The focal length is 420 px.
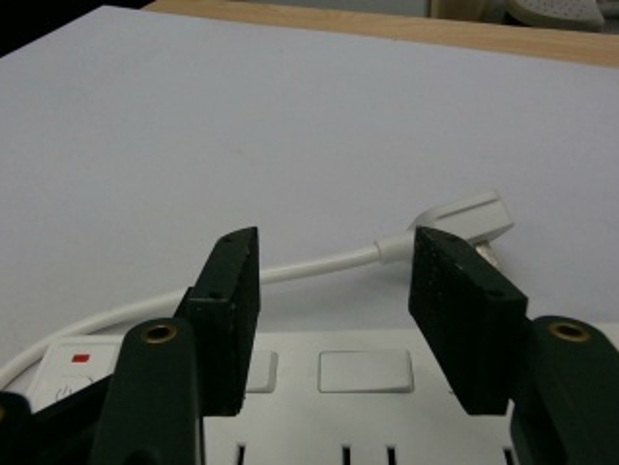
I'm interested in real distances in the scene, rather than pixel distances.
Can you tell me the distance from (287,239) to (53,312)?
11.8cm

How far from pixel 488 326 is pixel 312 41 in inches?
13.72

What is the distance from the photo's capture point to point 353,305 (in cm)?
18.0

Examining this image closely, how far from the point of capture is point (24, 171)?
288 mm

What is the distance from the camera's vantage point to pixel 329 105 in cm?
29.0

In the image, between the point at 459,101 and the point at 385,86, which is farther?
the point at 385,86

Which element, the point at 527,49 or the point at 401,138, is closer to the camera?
the point at 401,138

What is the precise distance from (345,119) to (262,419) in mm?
202

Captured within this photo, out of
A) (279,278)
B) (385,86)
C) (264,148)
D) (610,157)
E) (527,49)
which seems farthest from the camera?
(527,49)

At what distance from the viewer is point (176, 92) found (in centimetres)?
33.7

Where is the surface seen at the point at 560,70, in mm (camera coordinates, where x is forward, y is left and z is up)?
(283, -167, 108)

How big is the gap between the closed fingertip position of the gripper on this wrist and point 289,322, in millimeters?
74

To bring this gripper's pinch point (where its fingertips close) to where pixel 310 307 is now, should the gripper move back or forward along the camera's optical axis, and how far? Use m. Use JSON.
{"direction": "forward", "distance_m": 0.070}

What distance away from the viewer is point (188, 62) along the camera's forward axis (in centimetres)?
37.3

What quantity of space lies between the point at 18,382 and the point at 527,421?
0.193 metres

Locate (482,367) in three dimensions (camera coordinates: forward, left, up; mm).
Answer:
(73, -30, -23)

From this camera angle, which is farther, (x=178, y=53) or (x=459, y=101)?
(x=178, y=53)

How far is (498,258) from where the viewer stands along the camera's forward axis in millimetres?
187

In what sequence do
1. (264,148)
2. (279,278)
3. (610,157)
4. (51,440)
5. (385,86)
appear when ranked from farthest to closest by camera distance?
1. (385,86)
2. (264,148)
3. (610,157)
4. (279,278)
5. (51,440)

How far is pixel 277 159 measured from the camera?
256 mm

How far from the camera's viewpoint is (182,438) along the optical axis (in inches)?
2.02

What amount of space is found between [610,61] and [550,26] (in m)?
1.404

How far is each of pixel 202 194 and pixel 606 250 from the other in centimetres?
20.2

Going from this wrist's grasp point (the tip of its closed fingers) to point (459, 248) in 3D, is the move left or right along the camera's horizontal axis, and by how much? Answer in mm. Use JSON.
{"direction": "right", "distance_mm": 25}

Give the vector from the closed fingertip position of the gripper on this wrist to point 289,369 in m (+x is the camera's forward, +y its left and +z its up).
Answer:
(0.025, 0.013, -0.038)

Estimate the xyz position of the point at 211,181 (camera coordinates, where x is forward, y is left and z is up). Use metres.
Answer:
(0.251, 0.059, 0.031)

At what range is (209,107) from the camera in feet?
1.021
